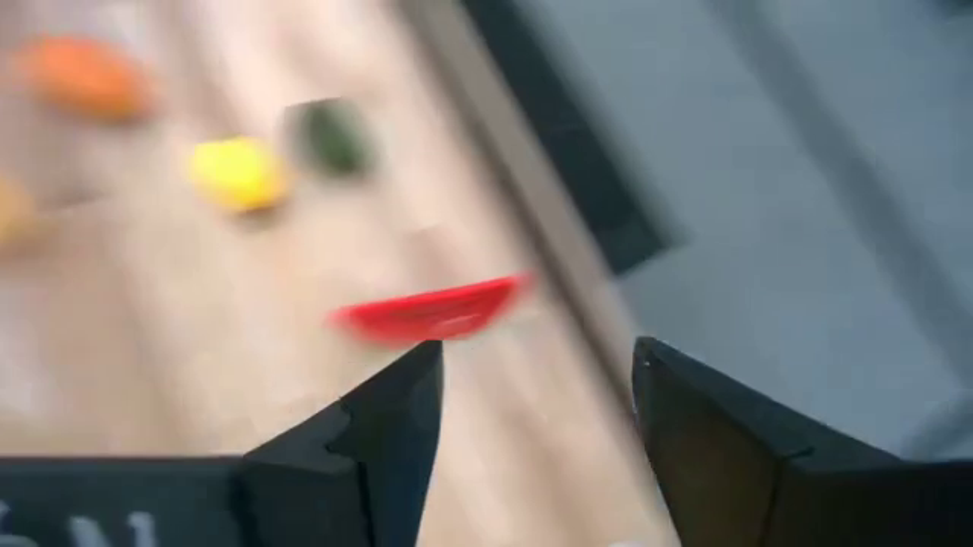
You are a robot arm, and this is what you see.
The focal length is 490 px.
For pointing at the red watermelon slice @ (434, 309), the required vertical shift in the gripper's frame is down.
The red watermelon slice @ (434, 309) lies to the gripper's left.
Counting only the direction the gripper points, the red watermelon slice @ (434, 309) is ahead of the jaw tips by 26 centimeters.
